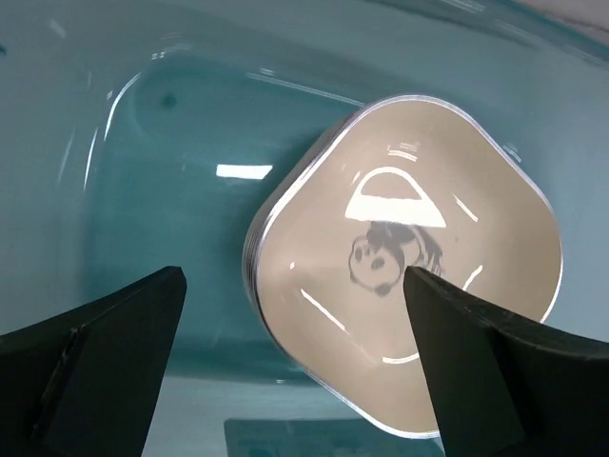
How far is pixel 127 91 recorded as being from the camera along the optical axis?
0.651 ft

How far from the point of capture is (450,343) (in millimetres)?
104

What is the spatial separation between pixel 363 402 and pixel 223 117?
0.172 metres

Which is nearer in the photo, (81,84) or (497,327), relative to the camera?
(497,327)

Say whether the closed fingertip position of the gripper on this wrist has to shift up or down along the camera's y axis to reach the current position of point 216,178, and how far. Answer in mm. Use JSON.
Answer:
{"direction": "up", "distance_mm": 49}

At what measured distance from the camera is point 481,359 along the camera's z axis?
85 millimetres

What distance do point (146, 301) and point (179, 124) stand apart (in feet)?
0.420

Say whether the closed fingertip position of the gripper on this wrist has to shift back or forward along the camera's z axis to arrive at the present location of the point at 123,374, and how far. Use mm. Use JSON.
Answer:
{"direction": "back", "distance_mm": 48}

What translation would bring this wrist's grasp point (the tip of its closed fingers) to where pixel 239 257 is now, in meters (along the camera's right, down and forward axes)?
(-0.035, -0.002, 0.074)

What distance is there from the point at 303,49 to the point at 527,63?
0.589 ft

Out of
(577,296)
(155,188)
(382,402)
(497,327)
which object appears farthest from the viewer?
(577,296)

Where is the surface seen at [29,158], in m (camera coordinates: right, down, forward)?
(-0.144, -0.039, 0.191)

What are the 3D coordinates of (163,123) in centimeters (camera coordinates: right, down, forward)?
(-8.0, -6.2, 20.7)

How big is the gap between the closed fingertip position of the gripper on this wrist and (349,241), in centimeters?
6.7

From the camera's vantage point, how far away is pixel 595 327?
1.026 feet

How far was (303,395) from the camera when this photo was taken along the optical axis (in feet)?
0.788

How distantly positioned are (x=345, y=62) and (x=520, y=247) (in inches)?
5.99

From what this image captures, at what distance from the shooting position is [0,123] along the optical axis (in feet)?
0.613

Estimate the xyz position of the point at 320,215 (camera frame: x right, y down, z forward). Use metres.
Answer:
(0.007, -0.010, 0.204)

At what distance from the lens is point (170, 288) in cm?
13.6

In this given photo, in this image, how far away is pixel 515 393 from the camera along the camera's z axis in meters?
0.072

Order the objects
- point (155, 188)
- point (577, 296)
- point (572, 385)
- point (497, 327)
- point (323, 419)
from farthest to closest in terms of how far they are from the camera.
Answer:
point (577, 296), point (323, 419), point (155, 188), point (497, 327), point (572, 385)

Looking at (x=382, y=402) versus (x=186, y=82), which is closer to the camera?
(x=382, y=402)

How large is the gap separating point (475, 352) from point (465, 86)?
230 millimetres

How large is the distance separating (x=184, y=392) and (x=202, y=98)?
17.2 centimetres

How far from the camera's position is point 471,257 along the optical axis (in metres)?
0.219

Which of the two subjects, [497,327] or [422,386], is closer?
[497,327]
